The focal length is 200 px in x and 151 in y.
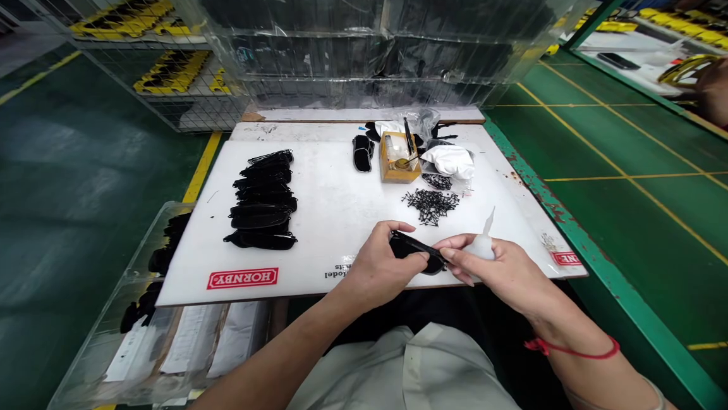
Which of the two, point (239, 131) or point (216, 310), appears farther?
point (216, 310)

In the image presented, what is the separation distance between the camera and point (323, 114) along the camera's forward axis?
0.47 m

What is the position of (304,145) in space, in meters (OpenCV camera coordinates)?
(-0.125, -0.167, 0.406)

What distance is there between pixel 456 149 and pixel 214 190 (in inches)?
17.28

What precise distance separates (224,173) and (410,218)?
0.35 meters

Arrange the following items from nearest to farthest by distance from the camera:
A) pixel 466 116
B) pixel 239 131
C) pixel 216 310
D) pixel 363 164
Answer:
pixel 363 164, pixel 239 131, pixel 466 116, pixel 216 310

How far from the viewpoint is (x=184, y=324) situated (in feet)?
1.96

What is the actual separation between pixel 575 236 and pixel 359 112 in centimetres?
56.1

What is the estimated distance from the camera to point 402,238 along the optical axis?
23.6cm

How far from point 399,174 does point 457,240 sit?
0.541ft

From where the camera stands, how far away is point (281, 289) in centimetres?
26.4

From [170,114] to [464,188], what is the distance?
1808mm

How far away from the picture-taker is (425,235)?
1.039 feet

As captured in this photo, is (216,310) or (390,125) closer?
(390,125)

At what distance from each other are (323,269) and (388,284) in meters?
0.13

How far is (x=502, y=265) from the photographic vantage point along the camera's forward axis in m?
0.20

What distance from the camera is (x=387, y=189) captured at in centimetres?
36.1

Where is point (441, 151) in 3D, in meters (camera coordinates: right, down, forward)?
(0.143, -0.131, 0.357)

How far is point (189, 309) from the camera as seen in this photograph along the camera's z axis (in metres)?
0.62

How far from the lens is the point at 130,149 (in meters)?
1.35

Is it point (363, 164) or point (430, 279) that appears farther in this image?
point (363, 164)

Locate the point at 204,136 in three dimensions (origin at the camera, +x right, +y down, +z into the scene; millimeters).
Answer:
(-1209, -695, 1440)

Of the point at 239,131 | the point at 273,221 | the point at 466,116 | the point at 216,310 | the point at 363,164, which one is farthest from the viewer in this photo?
the point at 216,310
